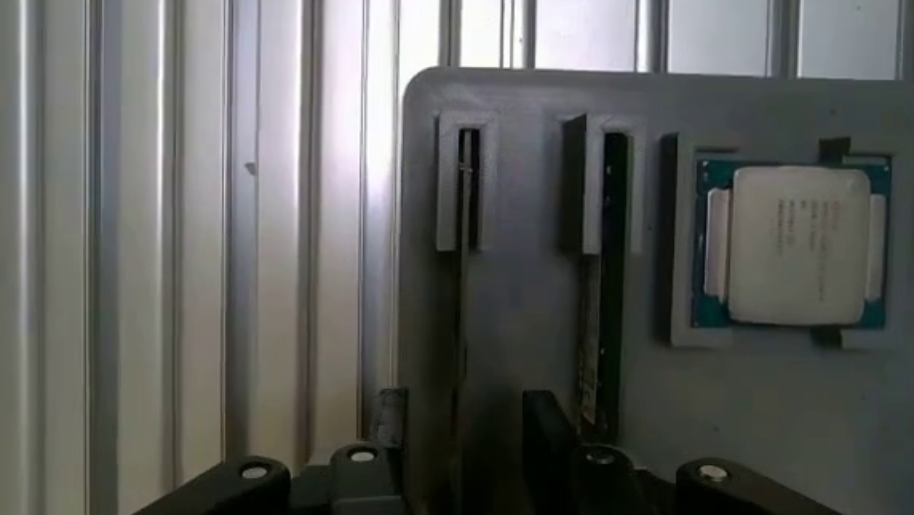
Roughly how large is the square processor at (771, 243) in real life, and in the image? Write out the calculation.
Actual size ~ 5.2 cm
Edge pixels: (696, 243), (884, 245)
Size in pixels = sqrt((884 - 696)**2 + (245 - 243)**2) = 188 px
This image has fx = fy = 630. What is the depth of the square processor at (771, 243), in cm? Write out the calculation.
Depth = focal length * actual size / size in pixels = 630 * 5.2 / 188 = 17.4 cm
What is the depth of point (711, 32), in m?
0.185
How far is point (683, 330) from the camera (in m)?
0.169
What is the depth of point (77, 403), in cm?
18.5
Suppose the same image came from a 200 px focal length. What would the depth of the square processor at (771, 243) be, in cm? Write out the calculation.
Depth = focal length * actual size / size in pixels = 200 * 5.2 / 188 = 5.5 cm
